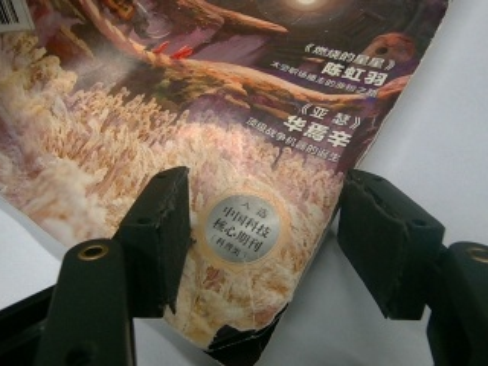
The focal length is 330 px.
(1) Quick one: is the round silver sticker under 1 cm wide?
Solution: nope
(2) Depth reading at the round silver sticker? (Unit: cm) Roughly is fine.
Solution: The round silver sticker sits about 10 cm away.
